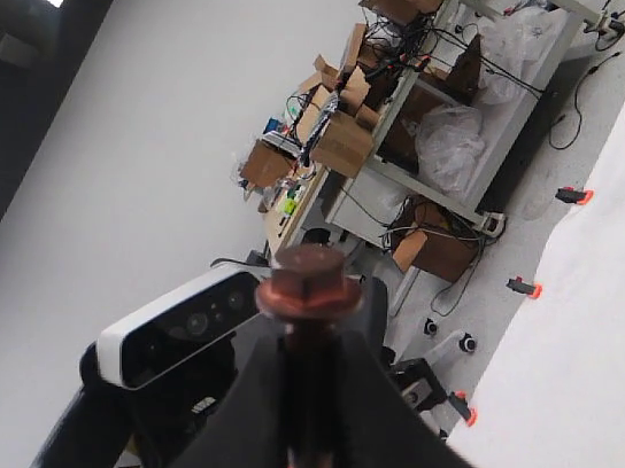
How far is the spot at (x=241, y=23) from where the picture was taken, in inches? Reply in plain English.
In this image, the depth of the spot at (x=241, y=23) is roughly 140.4 in.
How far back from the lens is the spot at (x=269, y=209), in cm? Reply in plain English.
The spot at (x=269, y=209) lies at roughly 349.3 cm from the camera.
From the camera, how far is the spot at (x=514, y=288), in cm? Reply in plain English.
From where the picture was taken, the spot at (x=514, y=288) is about 70.3 cm away.
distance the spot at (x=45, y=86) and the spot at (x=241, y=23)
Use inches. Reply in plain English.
From the spot at (x=45, y=86) to the spot at (x=241, y=23) it is 54.2 in.
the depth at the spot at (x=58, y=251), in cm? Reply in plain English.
From the viewpoint of this photo, the spot at (x=58, y=251) is 364.8 cm away.
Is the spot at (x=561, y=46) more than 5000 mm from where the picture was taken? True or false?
False
